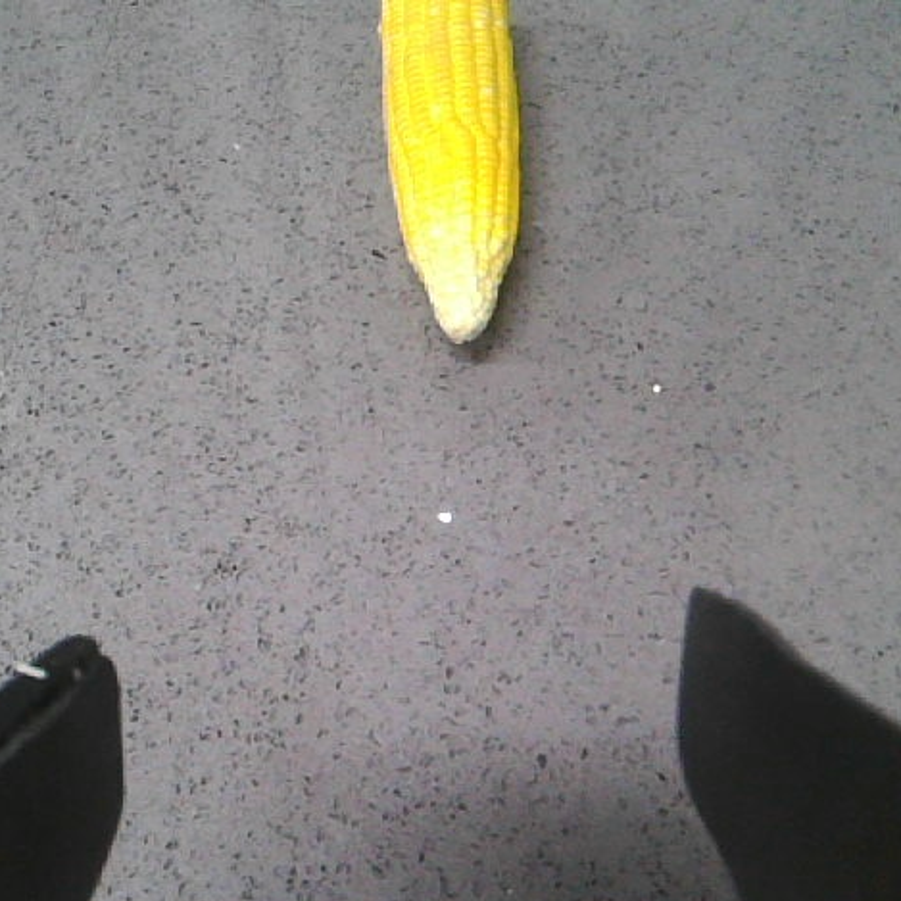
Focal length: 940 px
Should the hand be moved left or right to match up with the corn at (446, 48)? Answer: Right
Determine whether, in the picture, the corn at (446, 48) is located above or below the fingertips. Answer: Above
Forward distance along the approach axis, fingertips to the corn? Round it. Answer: About 27 centimetres
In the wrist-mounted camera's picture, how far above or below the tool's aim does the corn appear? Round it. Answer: Up 8 centimetres
